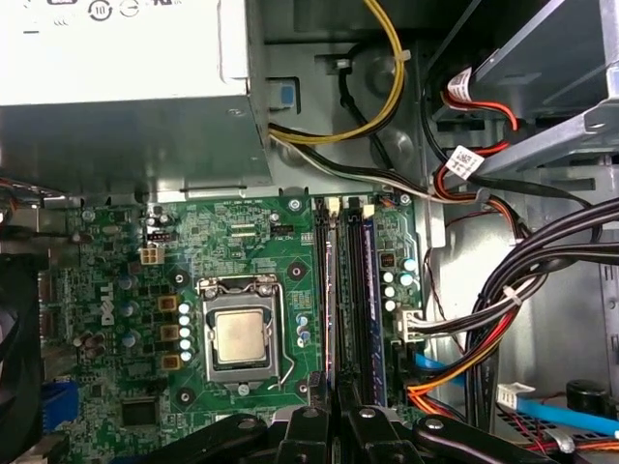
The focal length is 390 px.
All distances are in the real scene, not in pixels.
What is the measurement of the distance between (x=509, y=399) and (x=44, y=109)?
253mm

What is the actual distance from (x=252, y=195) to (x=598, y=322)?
0.866 ft

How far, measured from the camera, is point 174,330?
236mm

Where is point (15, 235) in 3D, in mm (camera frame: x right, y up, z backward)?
(-157, 1, -204)

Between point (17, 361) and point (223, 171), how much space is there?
0.452ft

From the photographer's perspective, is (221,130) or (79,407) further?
(79,407)

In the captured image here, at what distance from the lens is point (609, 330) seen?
10.81 inches

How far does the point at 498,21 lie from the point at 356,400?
17.8cm

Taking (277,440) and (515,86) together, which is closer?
(277,440)

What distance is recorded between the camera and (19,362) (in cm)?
18.5

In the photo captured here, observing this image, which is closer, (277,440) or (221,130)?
(277,440)

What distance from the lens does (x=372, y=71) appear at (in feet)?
0.876

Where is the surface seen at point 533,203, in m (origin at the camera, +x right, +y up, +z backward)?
(0.127, 0.019, -0.214)

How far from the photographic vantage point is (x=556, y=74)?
0.645ft

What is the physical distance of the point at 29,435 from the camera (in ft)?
0.586

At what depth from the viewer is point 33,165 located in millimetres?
171

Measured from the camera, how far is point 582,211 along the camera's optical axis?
0.184 metres

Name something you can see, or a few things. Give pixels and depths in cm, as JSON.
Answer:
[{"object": "processor socket", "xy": [238, 333], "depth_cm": 23.9}, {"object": "power supply", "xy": [115, 96], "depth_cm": 10.8}]
